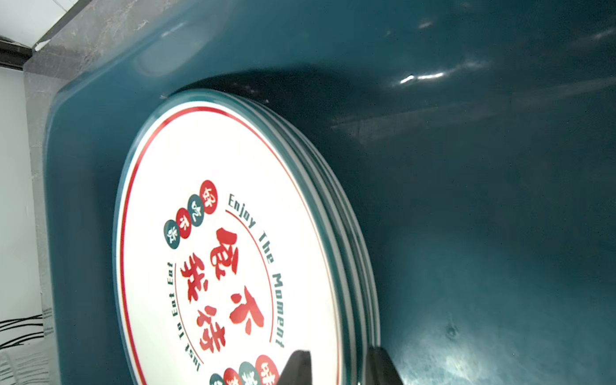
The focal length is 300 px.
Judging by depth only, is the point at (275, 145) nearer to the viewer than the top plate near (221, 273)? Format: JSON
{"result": true}

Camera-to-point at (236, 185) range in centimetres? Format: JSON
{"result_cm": 16.1}

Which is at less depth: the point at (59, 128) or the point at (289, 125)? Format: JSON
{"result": "point at (289, 125)"}

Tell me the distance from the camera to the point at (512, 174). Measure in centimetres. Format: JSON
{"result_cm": 10.6}

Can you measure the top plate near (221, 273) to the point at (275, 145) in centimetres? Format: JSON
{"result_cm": 9.2}

